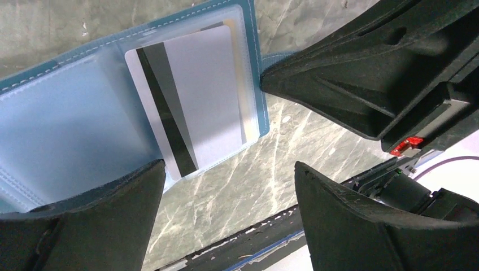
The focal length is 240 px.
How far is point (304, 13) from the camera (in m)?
0.16
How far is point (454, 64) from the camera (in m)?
0.10
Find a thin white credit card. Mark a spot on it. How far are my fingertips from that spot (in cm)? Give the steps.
Where the fingertips would meet: at (228, 165), depth ≈ 14.9 cm
Thin white credit card: at (182, 68), depth ≈ 12.7 cm
Ahead = object depth − fingertip depth = 12.7 − 14.9 = -2.2 cm
Right of the fingertips ≈ -2.3 cm
Down from the fingertips ≈ -5.3 cm
Distance = √(ahead² + right² + down²) = √((-2.2)² + (-2.3)² + (-5.3)²) = 6.2 cm
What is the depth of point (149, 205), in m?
0.12
